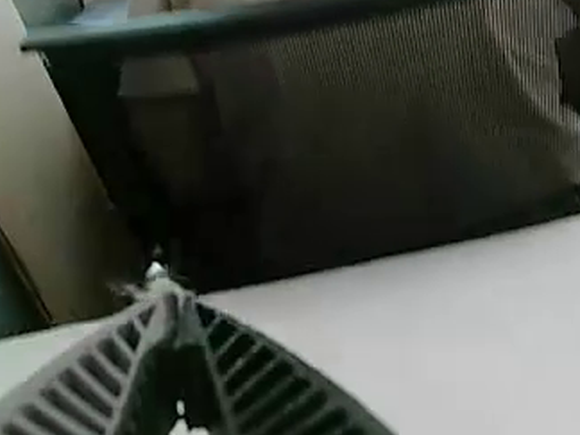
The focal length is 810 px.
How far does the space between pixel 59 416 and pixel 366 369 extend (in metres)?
0.364

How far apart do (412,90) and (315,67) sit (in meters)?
0.077

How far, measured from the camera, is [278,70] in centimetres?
61.0

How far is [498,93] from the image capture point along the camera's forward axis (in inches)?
24.69

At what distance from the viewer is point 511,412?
15.37 inches

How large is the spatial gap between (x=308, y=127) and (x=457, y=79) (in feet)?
0.388

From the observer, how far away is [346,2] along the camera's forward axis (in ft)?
1.855

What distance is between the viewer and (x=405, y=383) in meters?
0.431

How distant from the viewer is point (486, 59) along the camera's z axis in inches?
23.99

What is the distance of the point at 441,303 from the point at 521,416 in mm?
105

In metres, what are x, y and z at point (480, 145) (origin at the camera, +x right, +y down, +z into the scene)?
(0.150, -0.057, 0.652)

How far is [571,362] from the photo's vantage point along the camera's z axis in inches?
16.04

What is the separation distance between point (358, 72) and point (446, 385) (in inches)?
10.68

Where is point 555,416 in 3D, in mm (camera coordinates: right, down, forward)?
(118, 88, 380)

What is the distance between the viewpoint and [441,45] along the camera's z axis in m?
0.600

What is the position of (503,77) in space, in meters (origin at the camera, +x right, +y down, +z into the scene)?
(0.161, -0.106, 0.619)

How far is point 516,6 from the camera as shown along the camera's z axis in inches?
23.49

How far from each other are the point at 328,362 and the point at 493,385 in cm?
9.4
